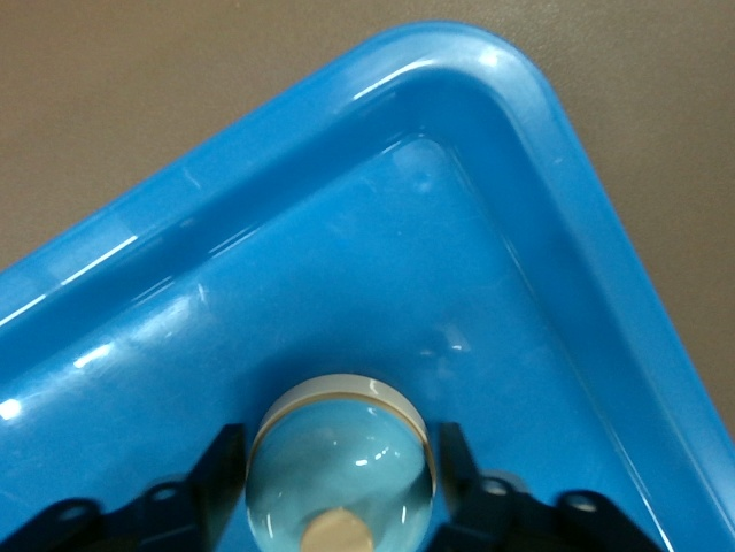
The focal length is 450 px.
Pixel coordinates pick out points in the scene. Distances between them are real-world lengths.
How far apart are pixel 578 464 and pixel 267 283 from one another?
130 mm

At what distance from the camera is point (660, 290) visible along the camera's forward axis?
157mm

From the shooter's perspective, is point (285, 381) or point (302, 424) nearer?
point (302, 424)

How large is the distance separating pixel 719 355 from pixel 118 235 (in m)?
0.204

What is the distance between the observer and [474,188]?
14.7 centimetres

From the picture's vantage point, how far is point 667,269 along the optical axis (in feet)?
0.513

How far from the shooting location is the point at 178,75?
145 mm

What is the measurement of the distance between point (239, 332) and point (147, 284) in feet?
0.109

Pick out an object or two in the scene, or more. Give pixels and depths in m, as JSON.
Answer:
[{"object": "blue bell", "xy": [341, 462], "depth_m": 0.125}, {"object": "tray", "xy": [482, 138], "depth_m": 0.131}]

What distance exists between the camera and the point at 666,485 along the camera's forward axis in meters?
0.148

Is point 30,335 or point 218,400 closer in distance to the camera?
point 30,335

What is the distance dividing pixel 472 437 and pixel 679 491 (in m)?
0.067

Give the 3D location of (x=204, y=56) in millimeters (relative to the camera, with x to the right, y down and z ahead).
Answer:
(-54, -72, 144)

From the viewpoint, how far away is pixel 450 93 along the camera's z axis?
0.123 m

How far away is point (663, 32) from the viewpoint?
0.145m

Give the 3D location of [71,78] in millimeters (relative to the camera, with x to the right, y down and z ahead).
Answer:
(-98, -65, 144)

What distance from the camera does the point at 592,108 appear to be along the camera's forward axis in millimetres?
148
